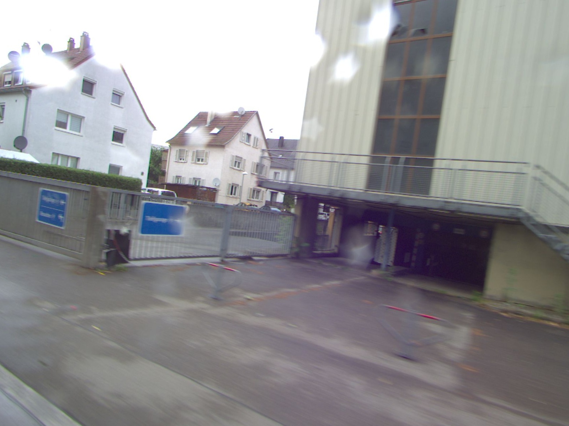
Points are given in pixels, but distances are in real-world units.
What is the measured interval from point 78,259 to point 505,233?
33.6 ft

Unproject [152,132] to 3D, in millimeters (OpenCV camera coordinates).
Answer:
(-11305, -6604, 30468)

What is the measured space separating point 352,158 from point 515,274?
18.9ft

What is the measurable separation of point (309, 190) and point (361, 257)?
8288mm

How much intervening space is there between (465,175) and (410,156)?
1.73 m

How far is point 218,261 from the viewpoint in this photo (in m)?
9.86

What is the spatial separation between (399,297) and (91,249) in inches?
260

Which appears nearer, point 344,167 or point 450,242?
point 344,167

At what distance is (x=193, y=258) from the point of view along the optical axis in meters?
8.74

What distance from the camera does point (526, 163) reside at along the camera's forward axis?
826 centimetres

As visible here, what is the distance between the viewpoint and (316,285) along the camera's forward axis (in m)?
8.15

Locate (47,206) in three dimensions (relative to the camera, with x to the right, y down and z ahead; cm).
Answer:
(-504, -13, 760)

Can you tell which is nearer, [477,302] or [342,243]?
[477,302]

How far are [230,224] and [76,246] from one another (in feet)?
12.4

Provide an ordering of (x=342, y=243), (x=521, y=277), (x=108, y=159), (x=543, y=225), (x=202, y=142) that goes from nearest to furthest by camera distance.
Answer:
(x=543, y=225) < (x=521, y=277) < (x=342, y=243) < (x=108, y=159) < (x=202, y=142)

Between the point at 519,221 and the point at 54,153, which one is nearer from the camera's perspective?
the point at 519,221

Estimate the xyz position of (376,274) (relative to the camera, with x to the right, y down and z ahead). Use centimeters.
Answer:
(303, 195, 1136)

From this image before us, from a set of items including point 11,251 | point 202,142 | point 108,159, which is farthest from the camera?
point 202,142

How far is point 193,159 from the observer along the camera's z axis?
37433 millimetres

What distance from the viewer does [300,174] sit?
41.6 ft

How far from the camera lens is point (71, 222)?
711cm

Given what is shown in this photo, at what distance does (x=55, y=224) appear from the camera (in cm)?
741

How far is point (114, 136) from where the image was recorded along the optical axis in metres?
30.7
